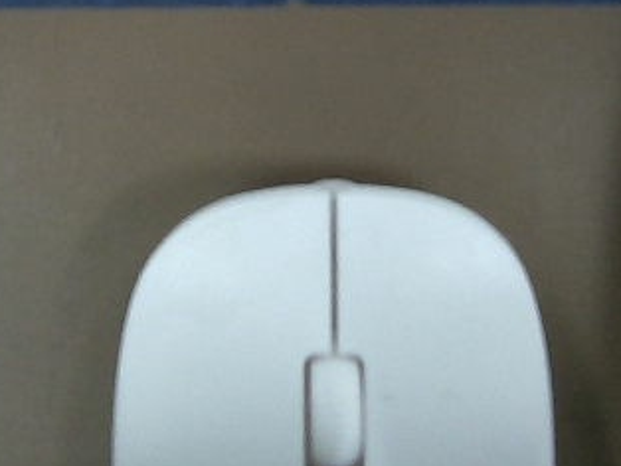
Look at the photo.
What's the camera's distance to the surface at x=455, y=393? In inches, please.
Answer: I'd say 4.7 inches.
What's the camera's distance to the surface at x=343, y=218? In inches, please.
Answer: I'd say 4.7 inches.
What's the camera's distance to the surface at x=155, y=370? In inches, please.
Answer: I'd say 4.7 inches.
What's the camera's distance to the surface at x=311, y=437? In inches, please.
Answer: I'd say 4.7 inches.
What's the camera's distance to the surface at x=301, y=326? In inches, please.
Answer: I'd say 4.7 inches.
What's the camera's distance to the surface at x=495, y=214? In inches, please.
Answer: I'd say 5.2 inches.
